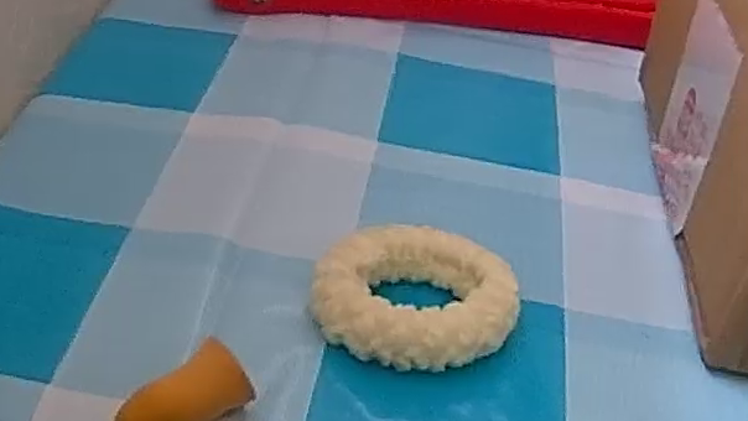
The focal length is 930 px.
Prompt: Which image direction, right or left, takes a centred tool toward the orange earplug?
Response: Left.

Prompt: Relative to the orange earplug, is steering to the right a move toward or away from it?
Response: Away from.

